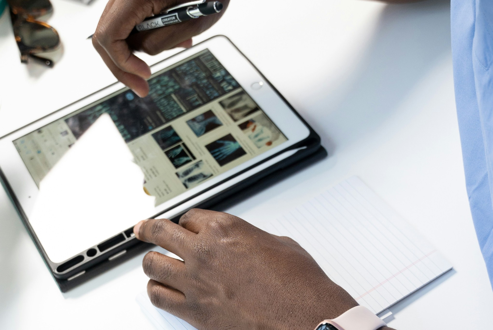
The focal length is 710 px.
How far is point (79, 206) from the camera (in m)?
0.517
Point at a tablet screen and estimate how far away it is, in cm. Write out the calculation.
Position in the image: (169, 128)
Edges: (15, 145), (267, 116)
Apparent size = √((267 − 15)² + (145 − 116)²) = 254 px
True size ≈ 20.0 cm
Depth = focal length × true size / apparent size = 710 × 20.0 / 254 = 55.9 cm
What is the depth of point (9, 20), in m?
0.668
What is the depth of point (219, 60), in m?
0.601
